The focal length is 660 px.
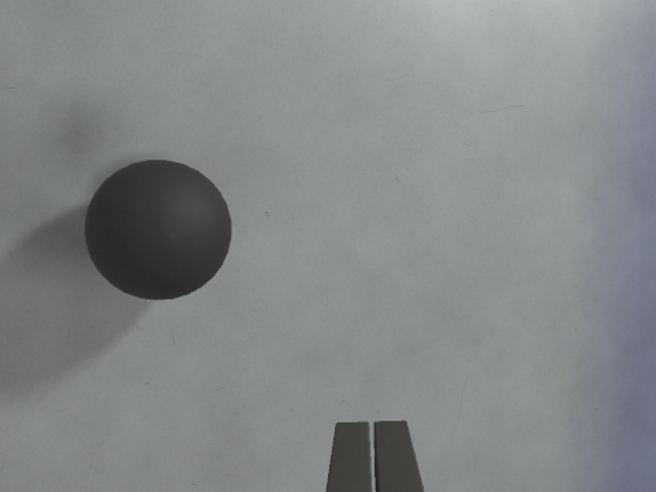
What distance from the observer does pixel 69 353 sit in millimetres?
230

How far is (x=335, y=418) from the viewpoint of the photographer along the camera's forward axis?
0.268 m

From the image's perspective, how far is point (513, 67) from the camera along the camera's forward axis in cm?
27.1

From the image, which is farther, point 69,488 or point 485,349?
point 485,349

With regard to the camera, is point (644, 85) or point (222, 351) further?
point (644, 85)

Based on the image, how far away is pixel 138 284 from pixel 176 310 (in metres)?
0.044

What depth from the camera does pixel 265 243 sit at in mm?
247

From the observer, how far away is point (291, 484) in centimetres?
26.6

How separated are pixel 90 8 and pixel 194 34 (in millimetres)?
33

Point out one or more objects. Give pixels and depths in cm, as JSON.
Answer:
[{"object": "ball", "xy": [157, 230], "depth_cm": 19.0}]

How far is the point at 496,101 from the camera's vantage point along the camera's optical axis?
0.889ft

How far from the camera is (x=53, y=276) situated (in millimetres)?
224

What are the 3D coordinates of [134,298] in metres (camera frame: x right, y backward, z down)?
(-0.067, -0.234, 0.018)

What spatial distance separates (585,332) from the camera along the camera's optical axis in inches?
12.04

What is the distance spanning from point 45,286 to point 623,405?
0.268 metres

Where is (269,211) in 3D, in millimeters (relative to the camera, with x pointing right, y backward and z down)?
(-21, -246, -13)
